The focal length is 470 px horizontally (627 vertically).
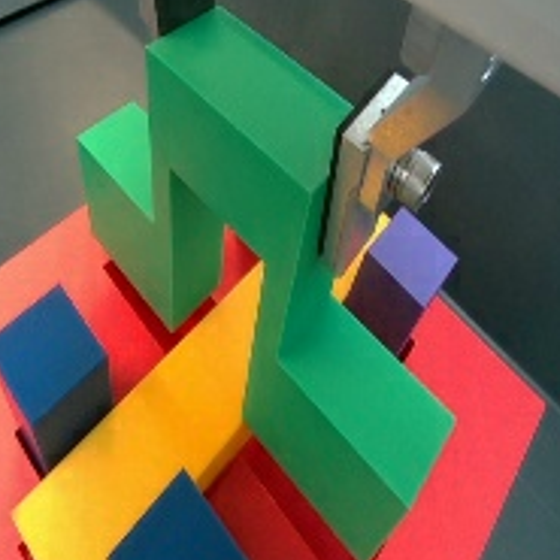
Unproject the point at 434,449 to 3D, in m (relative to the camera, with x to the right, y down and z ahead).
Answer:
(0.045, 0.037, 0.144)

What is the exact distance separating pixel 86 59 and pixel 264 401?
322mm

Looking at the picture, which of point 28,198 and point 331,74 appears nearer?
point 28,198

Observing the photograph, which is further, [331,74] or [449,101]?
[331,74]

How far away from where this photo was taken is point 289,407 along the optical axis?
15.5cm

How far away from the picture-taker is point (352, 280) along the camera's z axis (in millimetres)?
233

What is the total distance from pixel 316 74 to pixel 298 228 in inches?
10.89

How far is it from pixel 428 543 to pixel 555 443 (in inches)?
5.85

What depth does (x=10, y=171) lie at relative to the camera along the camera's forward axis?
31.7 centimetres

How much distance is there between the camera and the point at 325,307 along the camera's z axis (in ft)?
0.530

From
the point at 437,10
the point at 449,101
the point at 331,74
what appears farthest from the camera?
the point at 331,74

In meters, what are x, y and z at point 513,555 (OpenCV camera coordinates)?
(0.128, 0.114, 0.276)

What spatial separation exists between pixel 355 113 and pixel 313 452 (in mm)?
86

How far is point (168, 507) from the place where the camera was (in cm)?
14.2

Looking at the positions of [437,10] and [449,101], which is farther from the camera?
[449,101]

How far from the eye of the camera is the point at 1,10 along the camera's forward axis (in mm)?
378

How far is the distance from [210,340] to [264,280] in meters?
0.073

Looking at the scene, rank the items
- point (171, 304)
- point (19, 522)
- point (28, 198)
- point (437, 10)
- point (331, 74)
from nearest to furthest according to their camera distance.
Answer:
point (437, 10), point (19, 522), point (171, 304), point (28, 198), point (331, 74)

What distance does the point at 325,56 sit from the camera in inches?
14.09

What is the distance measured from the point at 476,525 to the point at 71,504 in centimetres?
17.2

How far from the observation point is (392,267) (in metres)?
0.204

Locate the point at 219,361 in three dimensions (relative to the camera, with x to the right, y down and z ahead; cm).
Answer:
(-2.6, 2.6, 19.8)

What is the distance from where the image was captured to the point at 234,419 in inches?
7.42
